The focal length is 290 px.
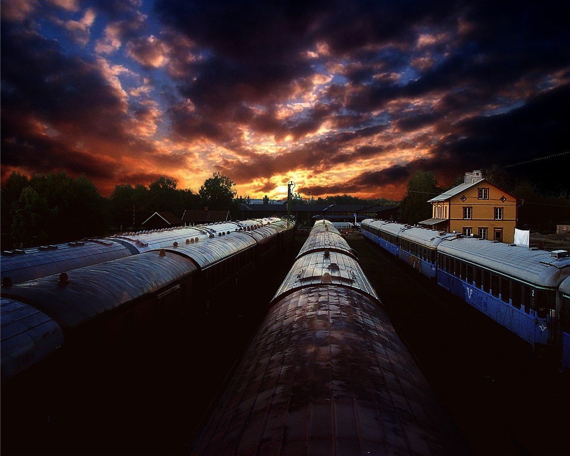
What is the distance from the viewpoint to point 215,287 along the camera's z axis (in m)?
14.5

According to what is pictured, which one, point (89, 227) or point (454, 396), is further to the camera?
point (89, 227)

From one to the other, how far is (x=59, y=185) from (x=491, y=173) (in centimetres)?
9577

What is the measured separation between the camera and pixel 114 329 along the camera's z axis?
7273mm

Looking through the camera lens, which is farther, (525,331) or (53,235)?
(53,235)

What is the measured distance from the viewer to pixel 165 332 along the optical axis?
9.81 metres

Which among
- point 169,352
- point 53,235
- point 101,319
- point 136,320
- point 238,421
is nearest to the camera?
point 238,421

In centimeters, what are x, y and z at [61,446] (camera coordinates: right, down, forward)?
(-418, 409, 550)

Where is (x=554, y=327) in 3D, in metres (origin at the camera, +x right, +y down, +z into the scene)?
(8.94, 3.32, 9.76)

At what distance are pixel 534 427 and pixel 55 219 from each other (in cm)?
5191

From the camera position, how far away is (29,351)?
4910 mm

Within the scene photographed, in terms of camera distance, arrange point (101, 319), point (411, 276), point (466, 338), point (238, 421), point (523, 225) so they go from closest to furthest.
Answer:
point (238, 421)
point (101, 319)
point (466, 338)
point (411, 276)
point (523, 225)

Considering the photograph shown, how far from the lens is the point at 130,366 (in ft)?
25.9

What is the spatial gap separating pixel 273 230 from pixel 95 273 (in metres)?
25.8

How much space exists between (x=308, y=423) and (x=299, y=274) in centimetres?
778

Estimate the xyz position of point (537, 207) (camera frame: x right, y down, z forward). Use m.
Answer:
(56.27, -4.62, 65.56)

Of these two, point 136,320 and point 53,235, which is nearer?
point 136,320

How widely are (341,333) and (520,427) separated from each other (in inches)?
245

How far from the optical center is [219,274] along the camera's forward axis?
1522 cm

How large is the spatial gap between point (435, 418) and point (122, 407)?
7.67 m

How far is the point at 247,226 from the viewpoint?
35500 millimetres

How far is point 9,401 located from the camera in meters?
4.46

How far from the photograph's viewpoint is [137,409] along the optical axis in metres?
7.98
